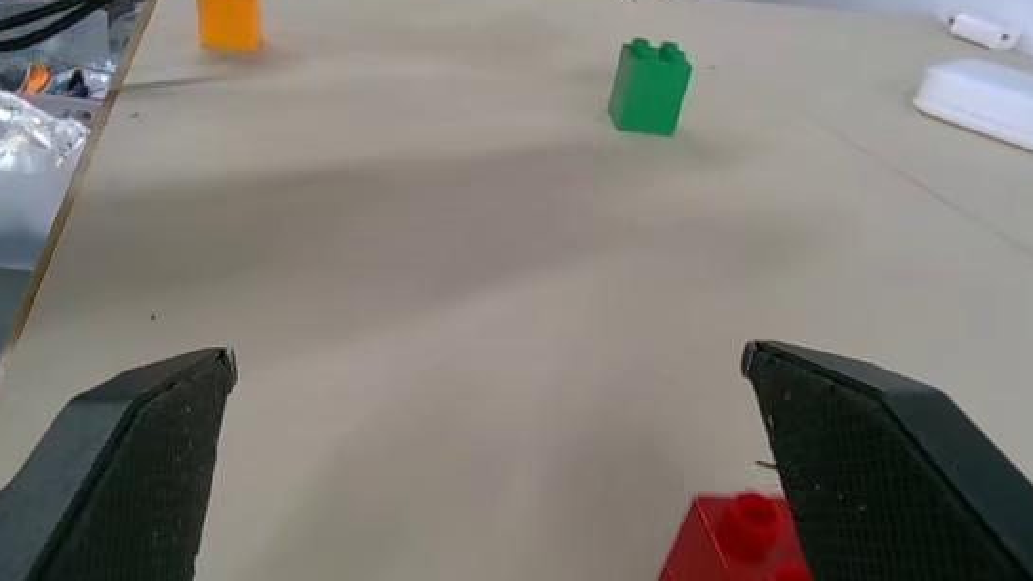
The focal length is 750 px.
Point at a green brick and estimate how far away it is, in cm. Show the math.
Position in the image: (650, 75)
Edge pixels: (640, 132), (659, 47)
Apparent size = sqrt((659 - 640)^2 + (132 - 47)^2) = 87 px
Physical size ≈ 4.5 cm
Distance from the camera = focal length * physical size / apparent size = 750 * 4.5 / 87 = 38.8 cm
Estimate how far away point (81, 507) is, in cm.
6.2
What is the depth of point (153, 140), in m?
0.334
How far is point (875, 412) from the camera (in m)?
0.074
